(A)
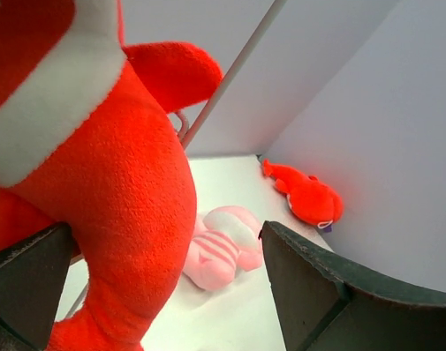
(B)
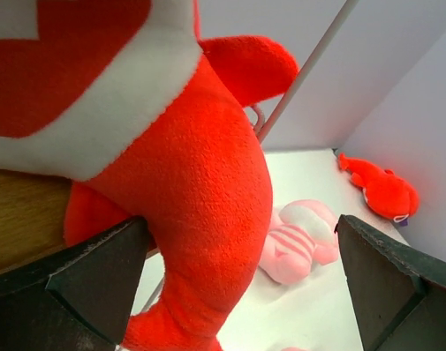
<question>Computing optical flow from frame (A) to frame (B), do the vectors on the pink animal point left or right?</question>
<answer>right</answer>
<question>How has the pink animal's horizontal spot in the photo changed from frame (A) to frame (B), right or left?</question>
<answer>right</answer>
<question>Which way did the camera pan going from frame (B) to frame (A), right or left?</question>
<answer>right</answer>
